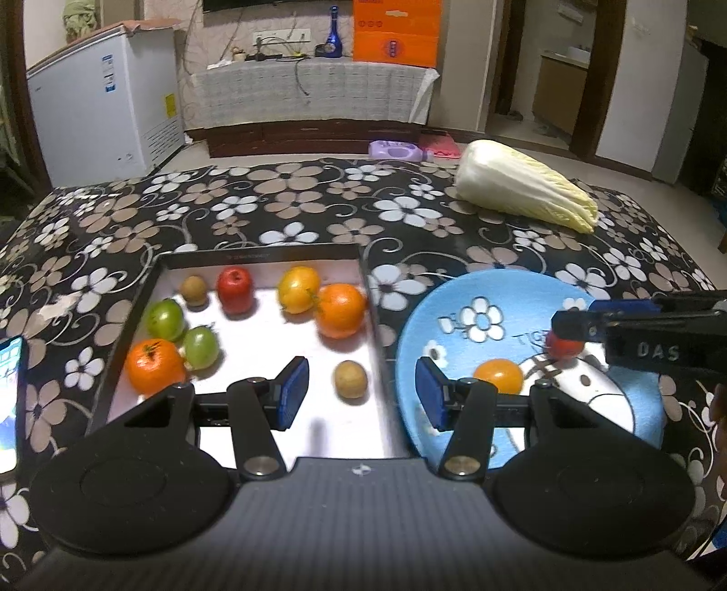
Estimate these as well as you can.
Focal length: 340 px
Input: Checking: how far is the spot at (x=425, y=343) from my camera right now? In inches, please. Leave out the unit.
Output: 8.9
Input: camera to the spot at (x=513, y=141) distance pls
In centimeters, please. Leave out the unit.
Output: 221.4
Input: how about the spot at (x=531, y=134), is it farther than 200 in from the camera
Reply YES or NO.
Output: NO
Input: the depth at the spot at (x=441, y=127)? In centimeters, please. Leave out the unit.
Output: 198.4
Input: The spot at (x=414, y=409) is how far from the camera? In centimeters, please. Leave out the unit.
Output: 18.0
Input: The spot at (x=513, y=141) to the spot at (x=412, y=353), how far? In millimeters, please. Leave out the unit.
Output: 2549
